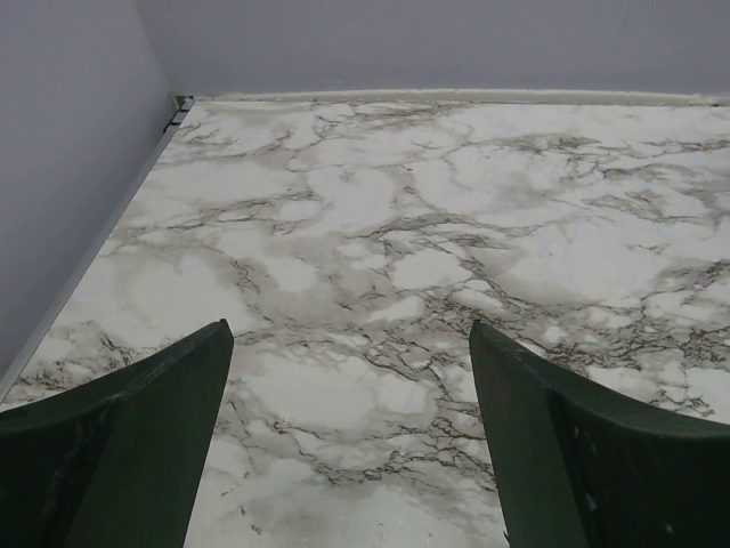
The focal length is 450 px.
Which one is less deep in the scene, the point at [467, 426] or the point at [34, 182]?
The point at [467, 426].
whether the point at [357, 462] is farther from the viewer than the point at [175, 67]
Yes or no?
No.
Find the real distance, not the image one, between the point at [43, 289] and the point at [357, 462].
Roughly 288 millimetres.
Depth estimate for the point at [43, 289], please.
Roughly 350 millimetres.
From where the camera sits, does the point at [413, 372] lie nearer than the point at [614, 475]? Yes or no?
No.
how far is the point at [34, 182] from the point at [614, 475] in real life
Roughly 420 millimetres.
